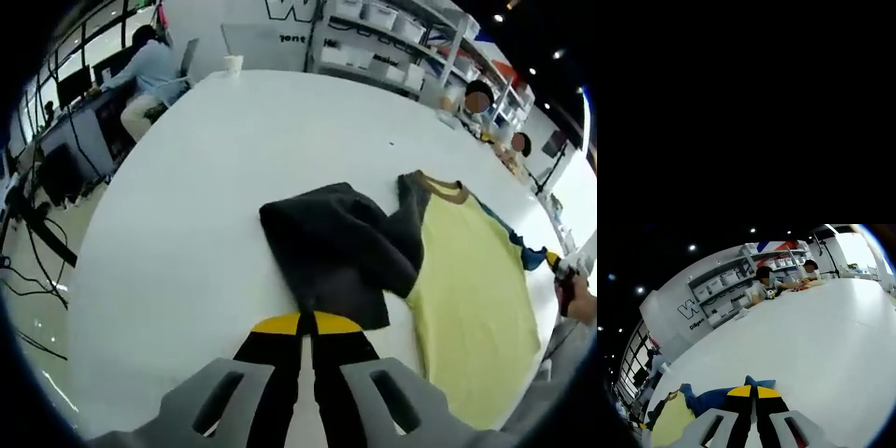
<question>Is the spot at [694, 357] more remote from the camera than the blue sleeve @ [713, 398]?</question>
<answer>Yes.</answer>
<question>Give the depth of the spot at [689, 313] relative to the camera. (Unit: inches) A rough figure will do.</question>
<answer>83 in.</answer>
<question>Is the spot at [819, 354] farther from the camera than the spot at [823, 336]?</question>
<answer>No.</answer>
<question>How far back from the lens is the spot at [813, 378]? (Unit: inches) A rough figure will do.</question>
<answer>5 in.</answer>
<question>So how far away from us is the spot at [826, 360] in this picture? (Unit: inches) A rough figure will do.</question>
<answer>6 in.</answer>
